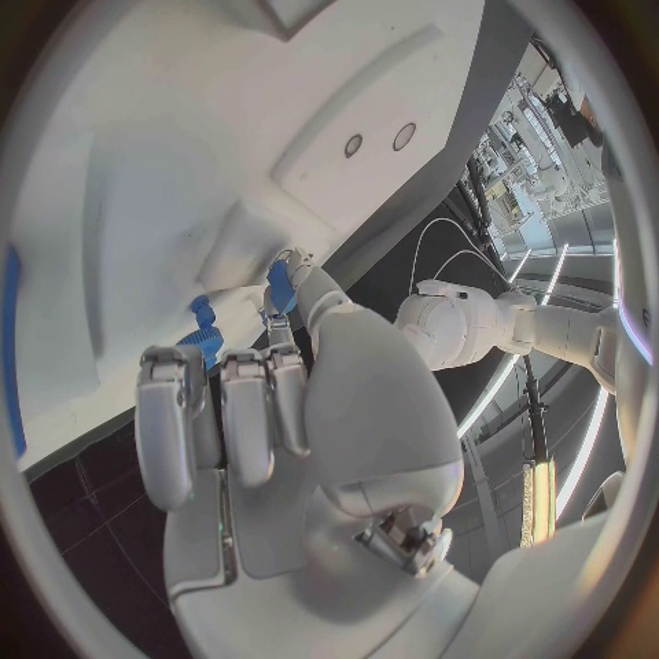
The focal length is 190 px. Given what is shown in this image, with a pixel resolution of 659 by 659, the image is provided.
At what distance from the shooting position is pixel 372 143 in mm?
90

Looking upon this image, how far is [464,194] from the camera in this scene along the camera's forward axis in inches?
19.83

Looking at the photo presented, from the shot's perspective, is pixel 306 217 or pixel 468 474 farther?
pixel 468 474

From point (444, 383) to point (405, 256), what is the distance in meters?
0.794

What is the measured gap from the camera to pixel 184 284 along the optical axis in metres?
0.092

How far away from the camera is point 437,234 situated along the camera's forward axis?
65.2 cm

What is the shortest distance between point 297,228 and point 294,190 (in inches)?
1.57

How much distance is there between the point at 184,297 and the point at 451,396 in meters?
1.363

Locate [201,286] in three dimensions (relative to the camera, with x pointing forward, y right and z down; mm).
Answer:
(106, -81, -23)

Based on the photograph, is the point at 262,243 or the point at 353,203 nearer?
the point at 262,243

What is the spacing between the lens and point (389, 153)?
10.8 centimetres

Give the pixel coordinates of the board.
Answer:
(164, 166)

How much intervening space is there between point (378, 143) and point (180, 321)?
6.68 inches

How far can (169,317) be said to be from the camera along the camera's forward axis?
3.98 inches

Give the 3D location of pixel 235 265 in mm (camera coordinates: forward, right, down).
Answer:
(107, -55, -32)

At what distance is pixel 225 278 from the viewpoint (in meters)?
0.109

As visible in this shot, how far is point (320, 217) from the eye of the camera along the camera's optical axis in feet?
0.426

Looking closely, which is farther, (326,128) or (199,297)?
(199,297)
